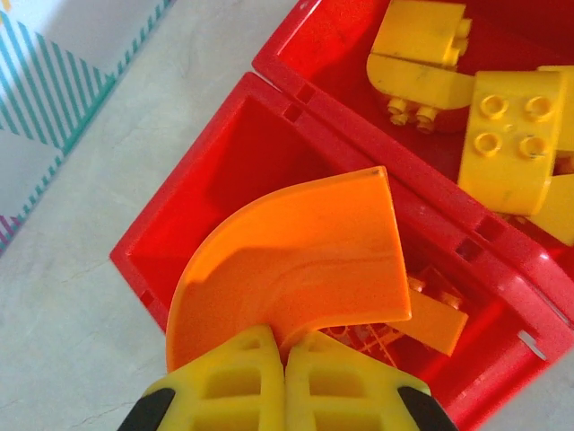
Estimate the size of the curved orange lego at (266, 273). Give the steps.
Physical size ≈ 5.8 cm
Endpoints: (175, 294), (399, 244)
Size in pixels = √((399 - 175)² + (294 - 244)²) = 230 px
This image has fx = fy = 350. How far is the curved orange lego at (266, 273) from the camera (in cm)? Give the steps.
Depth = focal length × physical size / size in pixels = 350 × 5.8 / 230 = 8.8 cm
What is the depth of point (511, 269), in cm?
11.5
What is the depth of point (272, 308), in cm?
8.5
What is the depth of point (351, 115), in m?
0.142
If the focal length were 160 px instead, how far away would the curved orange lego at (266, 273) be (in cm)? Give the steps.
Depth = focal length × physical size / size in pixels = 160 × 5.8 / 230 = 4.0 cm
